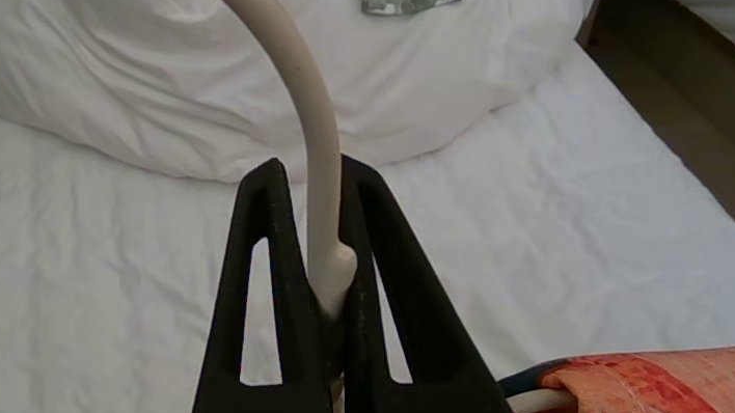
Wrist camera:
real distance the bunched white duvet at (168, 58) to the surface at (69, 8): 20 cm
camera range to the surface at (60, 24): 99 cm
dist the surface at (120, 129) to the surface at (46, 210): 17 cm
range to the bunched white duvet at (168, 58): 94 cm
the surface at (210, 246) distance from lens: 95 cm
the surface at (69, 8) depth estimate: 98 cm
